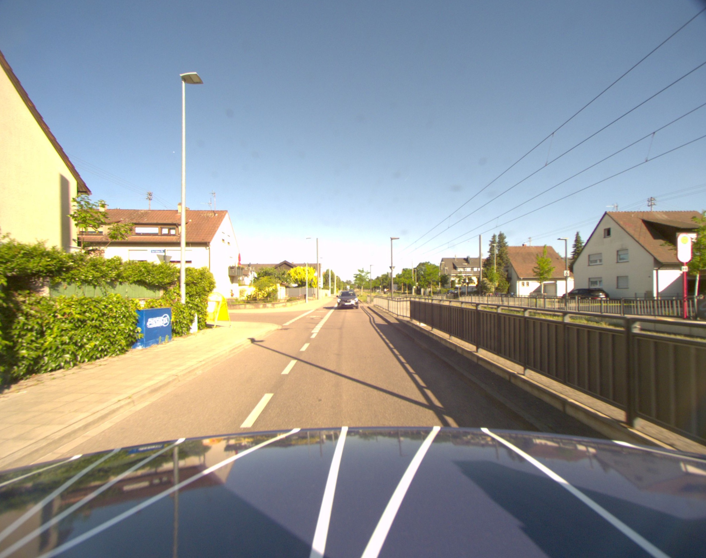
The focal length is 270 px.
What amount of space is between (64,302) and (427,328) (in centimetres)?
916

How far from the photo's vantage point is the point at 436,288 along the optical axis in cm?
7512

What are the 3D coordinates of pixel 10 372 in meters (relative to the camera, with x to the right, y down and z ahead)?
(-5.35, 1.45, 4.01)

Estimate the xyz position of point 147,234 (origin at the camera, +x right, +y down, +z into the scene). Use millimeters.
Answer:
(-21199, -4466, 27555)

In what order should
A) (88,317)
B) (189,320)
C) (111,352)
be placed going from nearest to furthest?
(88,317) < (111,352) < (189,320)

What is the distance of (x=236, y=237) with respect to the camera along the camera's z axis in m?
34.7

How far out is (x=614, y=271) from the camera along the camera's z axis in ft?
97.4

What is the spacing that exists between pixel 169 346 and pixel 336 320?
862 cm

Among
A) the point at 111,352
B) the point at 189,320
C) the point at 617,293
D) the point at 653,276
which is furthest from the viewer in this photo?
the point at 617,293

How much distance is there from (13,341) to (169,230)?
92.2 ft

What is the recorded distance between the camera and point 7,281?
13.5 feet

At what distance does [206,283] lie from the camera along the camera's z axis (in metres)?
10.1

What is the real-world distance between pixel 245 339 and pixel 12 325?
535 centimetres

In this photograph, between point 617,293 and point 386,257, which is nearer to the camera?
point 617,293

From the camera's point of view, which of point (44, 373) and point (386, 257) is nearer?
point (44, 373)

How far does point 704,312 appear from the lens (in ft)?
36.0

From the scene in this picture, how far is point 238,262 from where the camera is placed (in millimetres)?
35645

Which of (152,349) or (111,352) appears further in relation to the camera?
(152,349)

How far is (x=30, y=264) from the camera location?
4.48 meters

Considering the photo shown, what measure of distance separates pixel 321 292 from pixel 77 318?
53715 mm

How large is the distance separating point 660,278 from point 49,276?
131 feet

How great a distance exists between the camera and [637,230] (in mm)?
28320

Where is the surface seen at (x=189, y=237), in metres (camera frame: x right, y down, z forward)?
(-16.82, -4.27, 27.65)
